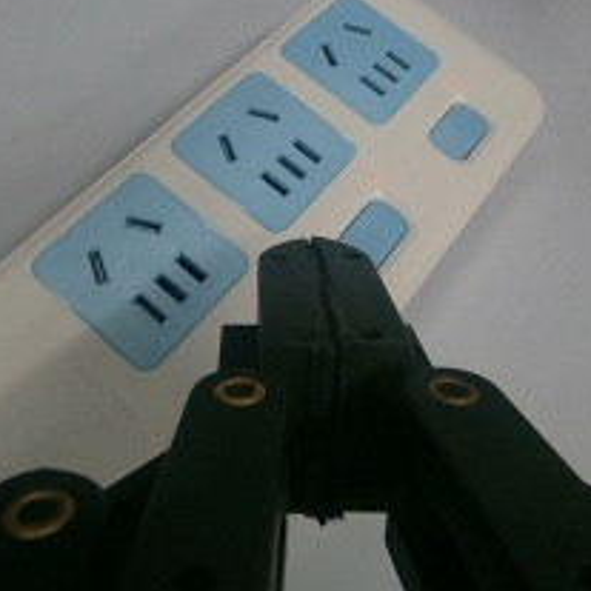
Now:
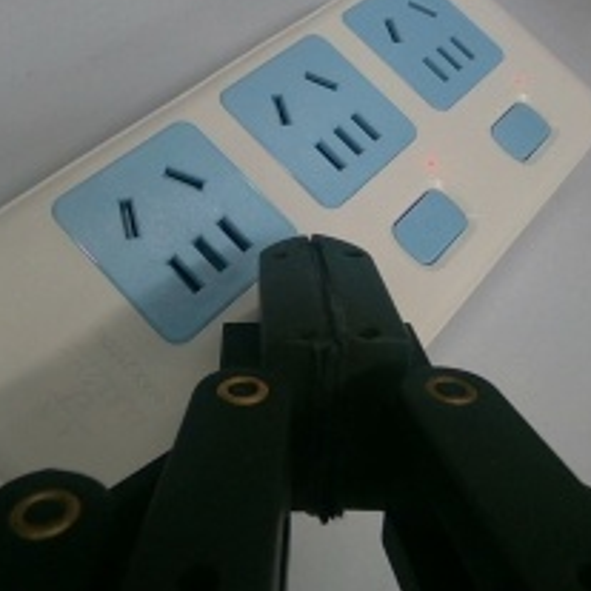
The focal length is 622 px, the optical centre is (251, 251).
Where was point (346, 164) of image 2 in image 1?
[291, 189]
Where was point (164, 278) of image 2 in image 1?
[132, 315]
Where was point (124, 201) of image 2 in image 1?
[92, 252]
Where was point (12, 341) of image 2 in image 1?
[8, 384]
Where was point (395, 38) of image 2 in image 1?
[332, 62]
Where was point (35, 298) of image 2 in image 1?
[24, 346]
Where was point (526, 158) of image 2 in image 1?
[465, 157]
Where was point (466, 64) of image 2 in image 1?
[402, 75]
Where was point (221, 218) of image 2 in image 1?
[178, 255]
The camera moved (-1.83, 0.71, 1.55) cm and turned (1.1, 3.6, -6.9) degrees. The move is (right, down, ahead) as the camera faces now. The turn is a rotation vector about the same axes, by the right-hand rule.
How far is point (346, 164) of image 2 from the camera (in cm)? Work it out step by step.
Same point in image 1: (291, 189)
Lens distortion: small
Corrected for the turn = (291, 189) rotated by (-1.1, -3.6, 6.9) degrees = (258, 204)
Shift in x = 258 - 346 = -88 px
Pixels from centre = 258 - 251 = 7 px
Depth = (focal length · move right - pixels from centre · move ahead) / shift = (622 · (-1.83) - 7 · 1.55) / (-88) = (-1138.26 - 10.85) / (-88) = -1149.11 / (-88) = 13.1 cm
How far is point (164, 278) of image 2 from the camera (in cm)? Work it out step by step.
Same point in image 1: (132, 315)
Lens distortion: small
Corrected for the turn = (132, 315) rotated by (-1.1, -3.6, 6.9) degrees = (83, 311)
Shift in x = 83 - 164 = -81 px
Pixels from centre = 83 - 251 = -168 px
Depth = (focal length · move right - pixels from centre · move ahead) / shift = (622 · (-1.83) - (-168) · 1.55) / (-81) = (-1138.26 - (-260.4)) / (-81) = -877.86 / (-81) = 10.8 cm
